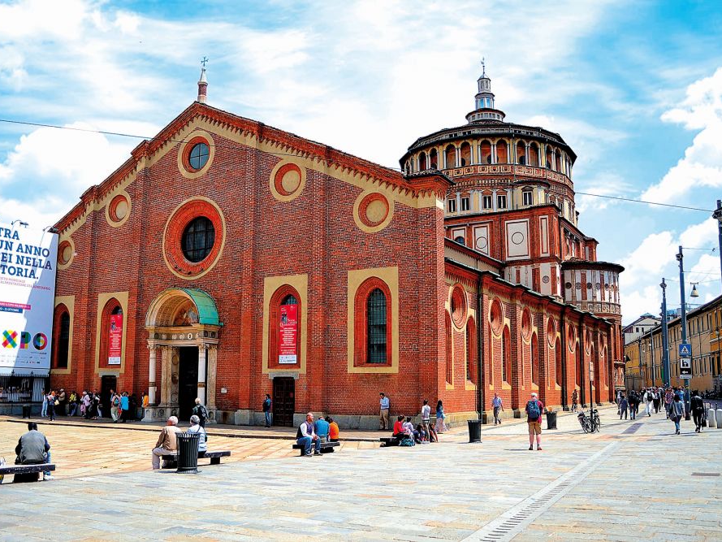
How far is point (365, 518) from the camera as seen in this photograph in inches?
370

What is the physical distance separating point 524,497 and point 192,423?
874cm

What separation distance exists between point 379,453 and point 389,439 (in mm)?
2424

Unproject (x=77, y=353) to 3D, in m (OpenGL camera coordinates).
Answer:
(-15.30, -4.43, -36.12)

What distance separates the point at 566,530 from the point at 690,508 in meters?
2.65

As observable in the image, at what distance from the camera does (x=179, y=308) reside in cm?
3322

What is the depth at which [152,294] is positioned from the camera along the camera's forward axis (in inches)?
1343

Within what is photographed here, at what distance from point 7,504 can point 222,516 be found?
3466 mm

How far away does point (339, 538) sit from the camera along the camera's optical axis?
26.7 feet

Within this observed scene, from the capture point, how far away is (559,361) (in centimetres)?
4372

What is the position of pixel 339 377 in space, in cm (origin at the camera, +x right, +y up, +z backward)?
(-91, -441, -2800)

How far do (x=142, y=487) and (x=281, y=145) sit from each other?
70.4 ft

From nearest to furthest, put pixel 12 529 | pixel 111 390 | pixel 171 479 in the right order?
pixel 12 529 < pixel 171 479 < pixel 111 390

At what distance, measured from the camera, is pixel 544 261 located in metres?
48.9

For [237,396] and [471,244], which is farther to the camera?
[471,244]

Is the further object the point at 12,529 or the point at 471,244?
the point at 471,244

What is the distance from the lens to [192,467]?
47.4 feet

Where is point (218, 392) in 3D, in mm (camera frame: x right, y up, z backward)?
(-6556, -5550, -30840)

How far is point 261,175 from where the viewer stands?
104 ft

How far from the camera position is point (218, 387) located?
30.9m

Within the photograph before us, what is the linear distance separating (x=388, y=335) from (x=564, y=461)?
1120cm

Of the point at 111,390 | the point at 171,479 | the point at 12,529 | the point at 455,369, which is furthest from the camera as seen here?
the point at 111,390

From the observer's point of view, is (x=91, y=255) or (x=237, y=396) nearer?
(x=237, y=396)
